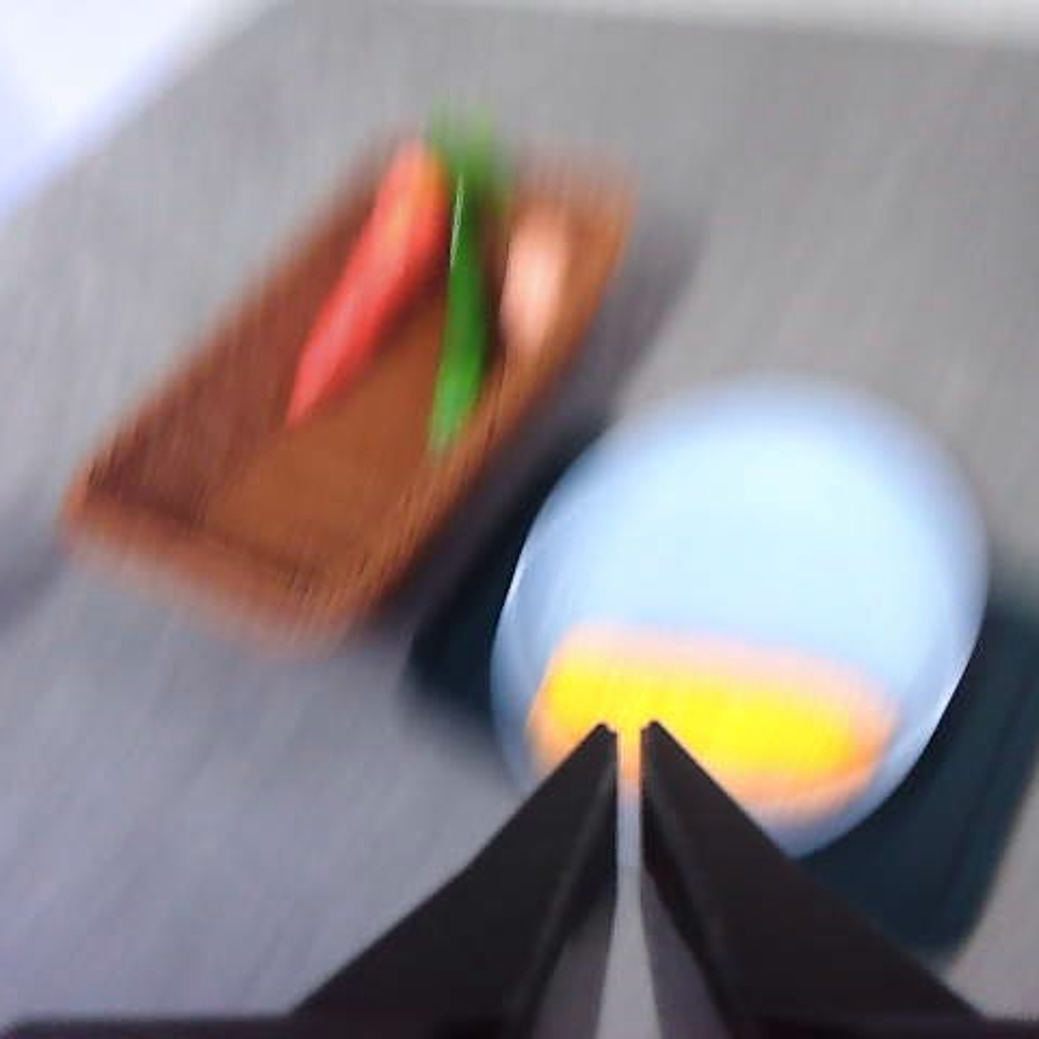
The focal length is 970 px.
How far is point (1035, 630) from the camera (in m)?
0.41
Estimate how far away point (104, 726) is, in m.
0.47
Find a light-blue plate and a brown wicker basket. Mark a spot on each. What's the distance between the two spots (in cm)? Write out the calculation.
Light-blue plate: at (776, 514), depth ≈ 47.1 cm
Brown wicker basket: at (295, 529), depth ≈ 51.8 cm
Gap across the image ≈ 24.7 cm
Depth gap = 51.8 − 47.1 = 4.7 cm
Straight-line distance = √(gap across the image² + depth gap²) = √(24.7² + 4.7²) = 25.1 cm
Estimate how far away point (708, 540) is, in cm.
46.9
